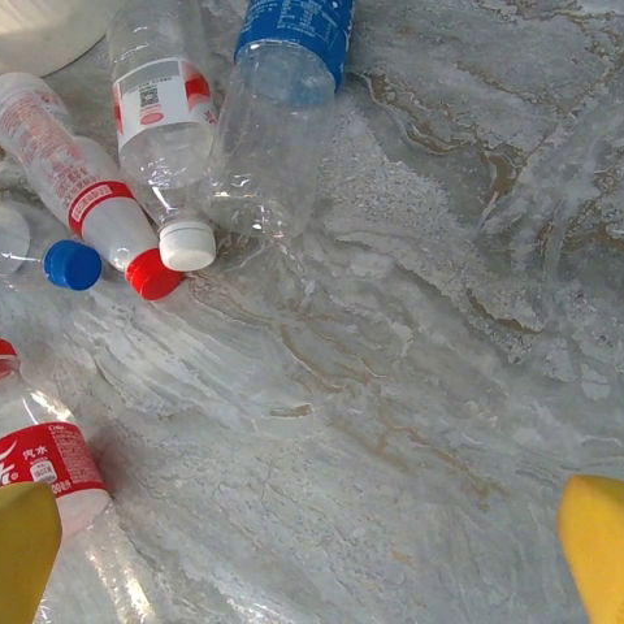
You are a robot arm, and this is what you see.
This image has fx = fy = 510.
(1) How far off is the blue-labelled bottle located at <290, 57> from the fingertips in each gripper direction?
Solution: Move the gripper 8 millimetres to the left, 80 millimetres up and 247 millimetres forward.
(2) The gripper needs to line up with the red cap located at <151, 278>; what side-to-side move does that take?
Solution: 93 millimetres to the left.
(3) remaining gripper advance to the blue cap located at <73, 265>?
Solution: Roughly 226 millimetres.
(4) What forward advance puts the fingertips level with the white cap located at <186, 241>?
Solution: 210 millimetres in the pointing direction.
(5) Tell me whether the jaws would still fall short of the red cap located at <151, 278> once pushed 110 millimetres along their axis.
Solution: yes
